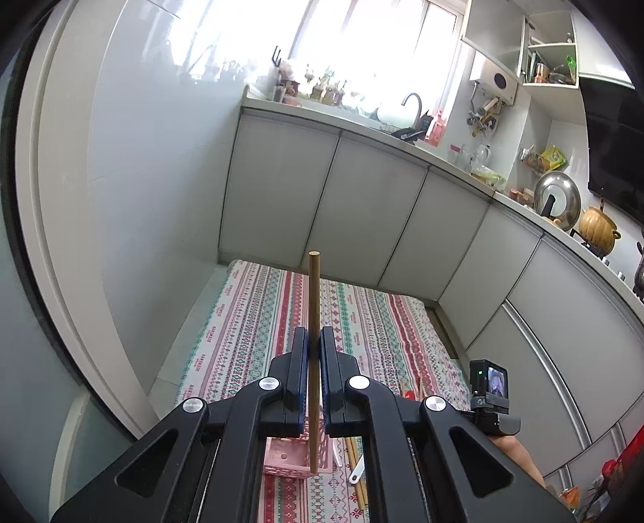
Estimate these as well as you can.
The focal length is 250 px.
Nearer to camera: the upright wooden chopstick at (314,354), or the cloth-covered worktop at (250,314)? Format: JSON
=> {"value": "upright wooden chopstick"}
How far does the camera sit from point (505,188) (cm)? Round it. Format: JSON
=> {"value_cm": 115}
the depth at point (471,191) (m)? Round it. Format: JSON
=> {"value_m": 0.96}
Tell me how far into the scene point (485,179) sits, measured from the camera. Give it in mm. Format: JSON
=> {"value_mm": 1118}
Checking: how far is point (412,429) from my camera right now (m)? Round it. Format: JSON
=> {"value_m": 0.06}
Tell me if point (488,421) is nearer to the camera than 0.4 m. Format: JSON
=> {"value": true}
